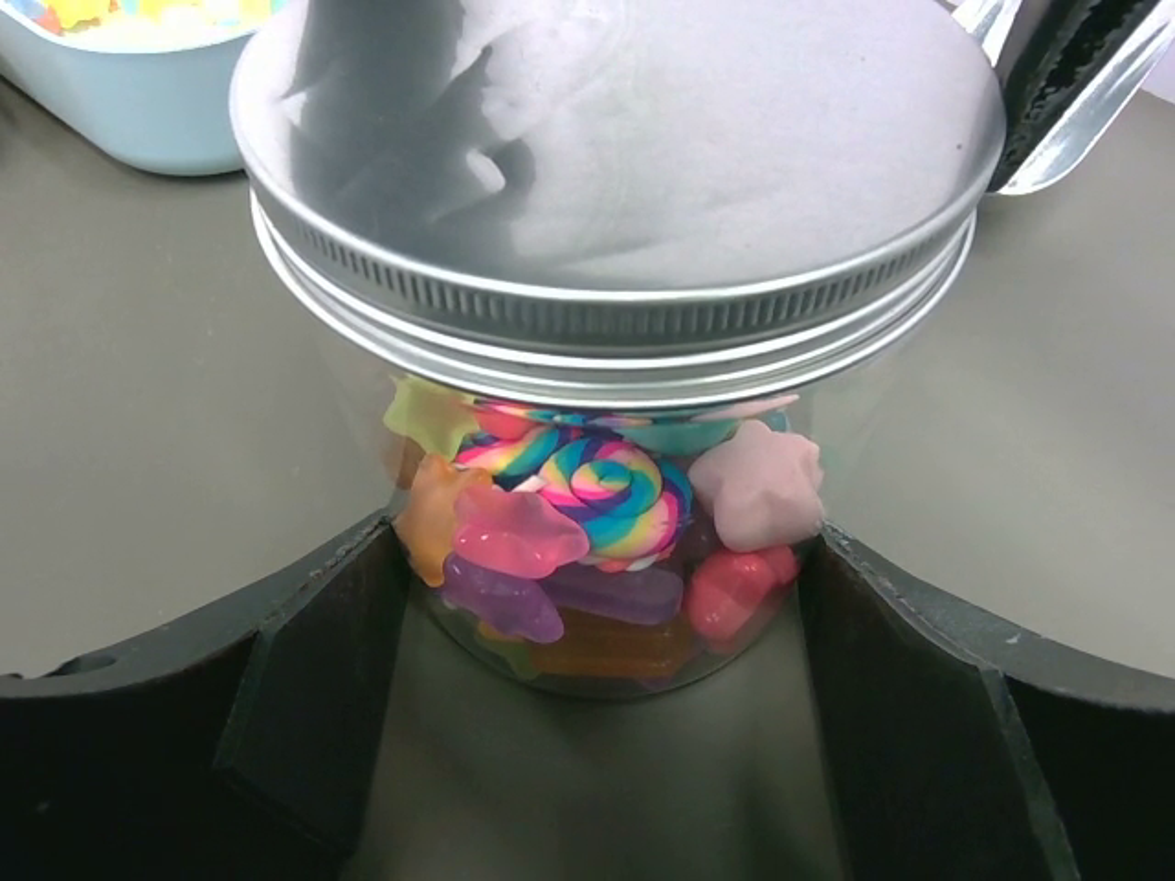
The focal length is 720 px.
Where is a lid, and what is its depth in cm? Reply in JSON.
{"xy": [584, 202], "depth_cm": 7.3}
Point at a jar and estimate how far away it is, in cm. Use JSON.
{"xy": [590, 239], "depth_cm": 7.0}
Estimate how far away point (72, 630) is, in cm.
13.9
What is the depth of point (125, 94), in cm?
18.8
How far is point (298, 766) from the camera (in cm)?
9.4
